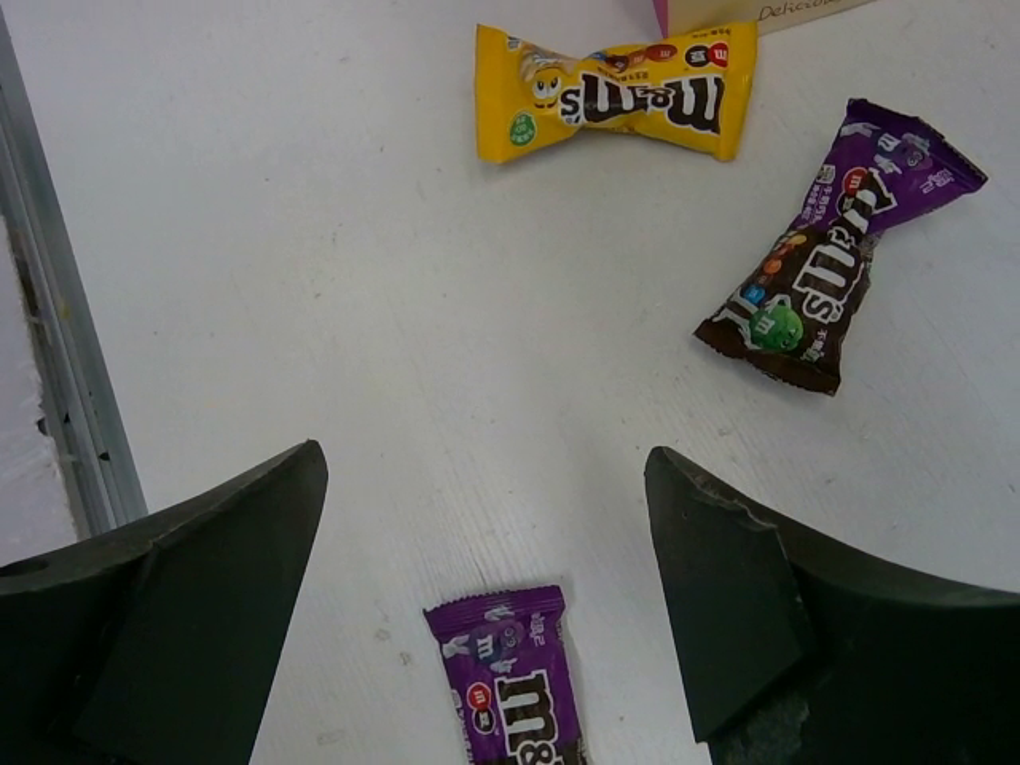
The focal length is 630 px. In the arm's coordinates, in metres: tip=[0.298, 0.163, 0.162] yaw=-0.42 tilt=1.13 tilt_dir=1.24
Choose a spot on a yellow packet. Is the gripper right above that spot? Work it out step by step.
Yellow packet: pixel (678, 88)
Where the gripper would land: (556, 499)
Error right in the picture: about 0.063 m
Error up in the picture: about 0.188 m
Picture right, in the arm's axes = (cos(yaw), sin(yaw)) = (cos(-0.42), sin(-0.42)) = (0.913, -0.408)
Picture up, in the arm's axes = (-sin(yaw), cos(yaw)) = (0.408, 0.913)
Move = error right * picture right + error up * picture up = 0.063 * (0.913, -0.408) + 0.188 * (0.408, 0.913) = (0.134, 0.146) m
Goal = tip + move = (0.298, 0.163) + (0.134, 0.146) = (0.432, 0.309) m
Length of the move = sqrt(0.134^2 + 0.146^2) = 0.198 m
Lined up (within 0.02 m)? 0.198 >= 0.02, so no
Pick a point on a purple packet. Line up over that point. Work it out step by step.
Purple packet: pixel (501, 638)
Where the gripper would land: (556, 499)
Error right in the picture: about -0.023 m
Error up in the picture: about -0.059 m
Picture right, in the arm's axes = (cos(yaw), sin(yaw)) = (cos(-0.42), sin(-0.42)) = (0.913, -0.408)
Picture up, in the arm's axes = (-sin(yaw), cos(yaw)) = (0.408, 0.913)
Move = error right * picture right + error up * picture up = -0.023 * (0.913, -0.408) + (-0.059) * (0.408, 0.913) = (-0.045, -0.044) m
Goal = tip + move = (0.298, 0.163) + (-0.045, -0.044) = (0.253, 0.119) m
Length of the move = sqrt((-0.045)^2 + (-0.044)^2) = 0.063 m
Lined up before moving (within 0.02 m)? 0.063 >= 0.02, so no
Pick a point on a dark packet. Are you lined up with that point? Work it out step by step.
Dark packet: pixel (890, 171)
Where the gripper would land: (556, 499)
Error right in the picture: about 0.140 m
Error up in the picture: about 0.125 m
Picture right, in the arm's axes = (cos(yaw), sin(yaw)) = (cos(-0.42), sin(-0.42)) = (0.913, -0.408)
Picture up, in the arm's axes = (-sin(yaw), cos(yaw)) = (0.408, 0.913)
Move = error right * picture right + error up * picture up = 0.140 * (0.913, -0.408) + 0.125 * (0.408, 0.913) = (0.179, 0.057) m
Goal = tip + move = (0.298, 0.163) + (0.179, 0.057) = (0.477, 0.220) m
Length of the move = sqrt(0.179^2 + 0.057^2) = 0.188 m
Lined up (within 0.02 m)? 0.188 >= 0.02, so no
